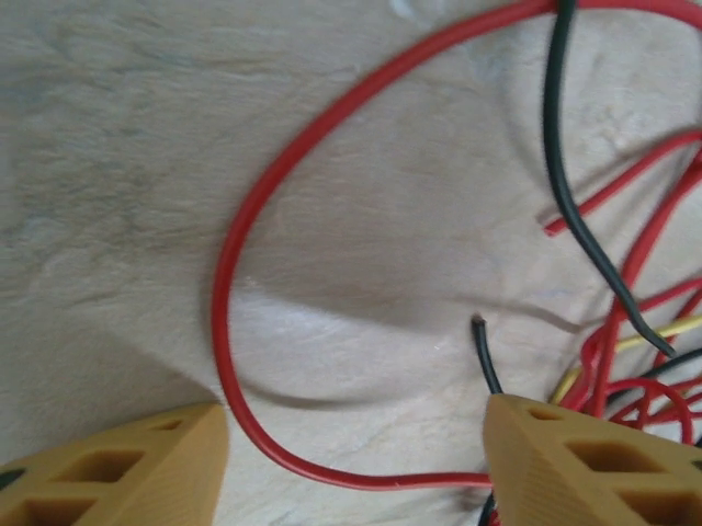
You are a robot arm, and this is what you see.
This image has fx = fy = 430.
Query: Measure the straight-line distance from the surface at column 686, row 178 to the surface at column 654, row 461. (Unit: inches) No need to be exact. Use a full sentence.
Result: The real-world distance between the surface at column 686, row 178 and the surface at column 654, row 461 is approximately 4 inches.
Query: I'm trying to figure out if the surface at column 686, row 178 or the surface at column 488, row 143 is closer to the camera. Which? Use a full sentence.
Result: Between the surface at column 686, row 178 and the surface at column 488, row 143, the one that comes first in depth is the surface at column 488, row 143.
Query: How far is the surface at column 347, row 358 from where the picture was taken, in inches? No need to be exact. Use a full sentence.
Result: The surface at column 347, row 358 lies at roughly 4 inches from the camera.
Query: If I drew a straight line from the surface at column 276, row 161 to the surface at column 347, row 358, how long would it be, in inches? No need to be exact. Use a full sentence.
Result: The actual distance between the surface at column 276, row 161 and the surface at column 347, row 358 is close to 2 inches.
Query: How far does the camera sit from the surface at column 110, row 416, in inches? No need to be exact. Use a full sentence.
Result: The camera's distance to the surface at column 110, row 416 comes out to 3 inches.
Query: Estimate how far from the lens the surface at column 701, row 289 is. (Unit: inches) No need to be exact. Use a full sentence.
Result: The camera is separated from the surface at column 701, row 289 by 6 inches.
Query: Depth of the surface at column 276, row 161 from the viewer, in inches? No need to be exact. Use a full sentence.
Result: The photo places the surface at column 276, row 161 at a depth of 3 inches.
